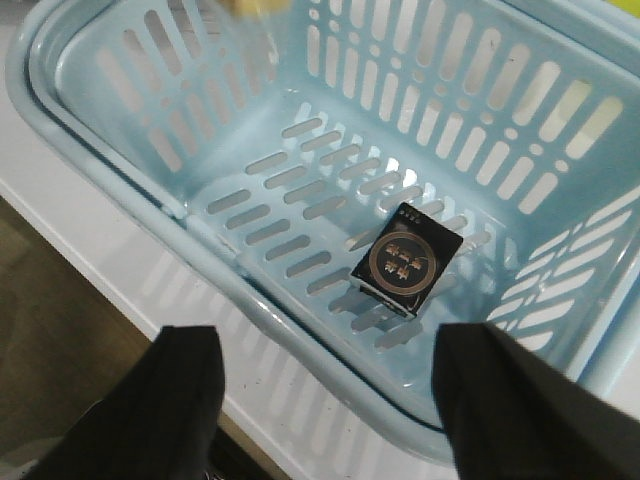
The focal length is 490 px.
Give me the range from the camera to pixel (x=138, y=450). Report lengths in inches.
approximately 2.8 inches

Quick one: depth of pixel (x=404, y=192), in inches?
approximately 16.2 inches

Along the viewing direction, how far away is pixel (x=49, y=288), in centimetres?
approximately 117.1 centimetres

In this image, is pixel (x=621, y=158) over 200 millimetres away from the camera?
yep

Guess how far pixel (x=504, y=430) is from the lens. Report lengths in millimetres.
approximately 78 millimetres

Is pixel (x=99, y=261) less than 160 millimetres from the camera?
nope

